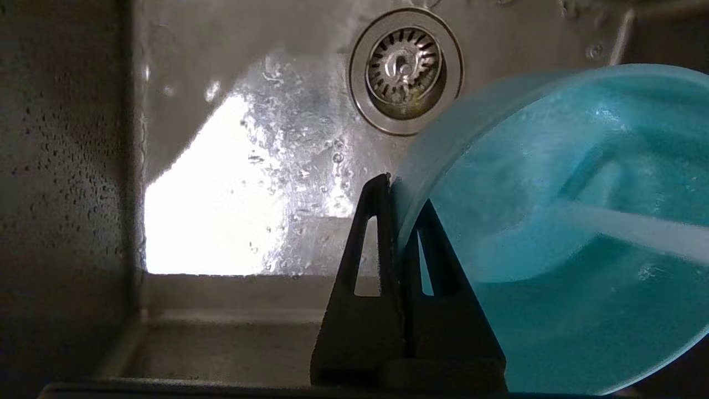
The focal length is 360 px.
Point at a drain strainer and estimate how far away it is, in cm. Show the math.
Location: (405, 61)
Endpoints: (358, 108), (449, 31)
Apparent span = √((449 - 358)² + (108 - 31)²) = 119 px
True span ≈ 11.4 cm
Distance from the camera = focal length · true span / apparent span = 360 · 11.4 / 119 = 34.5 cm
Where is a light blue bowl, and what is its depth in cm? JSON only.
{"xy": [601, 129], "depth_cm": 14.4}
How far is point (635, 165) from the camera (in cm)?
14.6
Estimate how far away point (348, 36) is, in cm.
31.9
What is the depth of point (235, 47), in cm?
30.2
